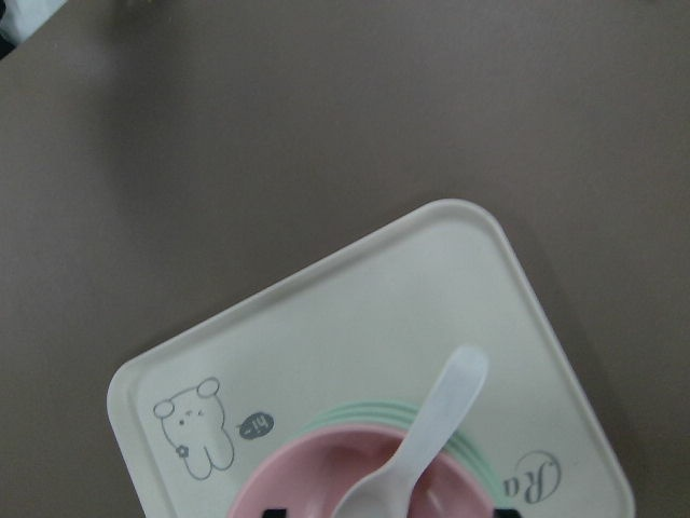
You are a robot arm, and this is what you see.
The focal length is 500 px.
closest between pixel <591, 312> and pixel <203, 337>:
pixel <591, 312>
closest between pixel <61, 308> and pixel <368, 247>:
pixel <368, 247>
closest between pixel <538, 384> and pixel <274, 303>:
pixel <538, 384>
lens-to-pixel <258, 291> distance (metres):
0.345
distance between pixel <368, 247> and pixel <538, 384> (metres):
0.130
